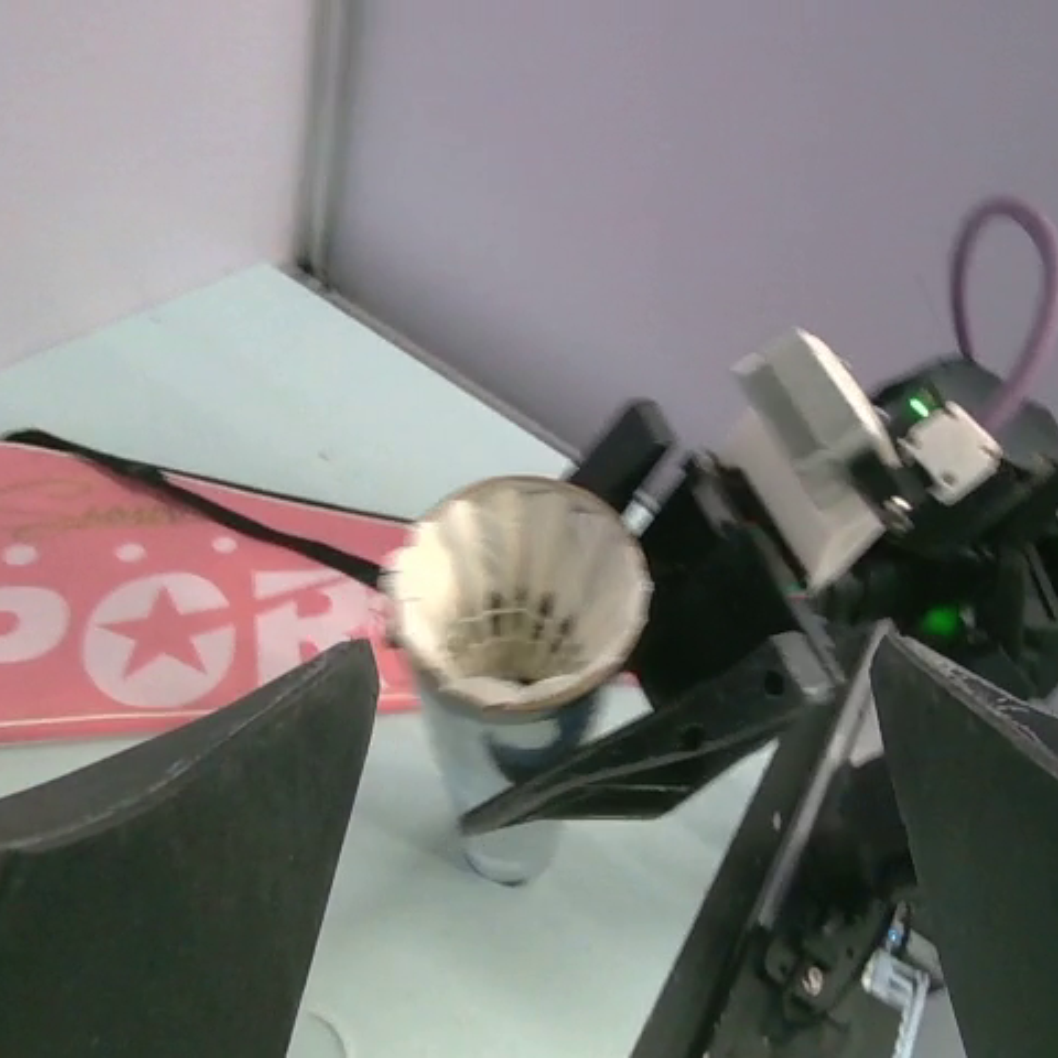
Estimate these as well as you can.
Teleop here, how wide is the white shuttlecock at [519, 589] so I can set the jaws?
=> Roughly 6.6 cm.
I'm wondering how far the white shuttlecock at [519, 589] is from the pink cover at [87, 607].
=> Roughly 47.6 cm.
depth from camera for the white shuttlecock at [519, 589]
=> I'd estimate 24.3 cm.
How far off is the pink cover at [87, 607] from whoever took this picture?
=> I'd estimate 57.7 cm.
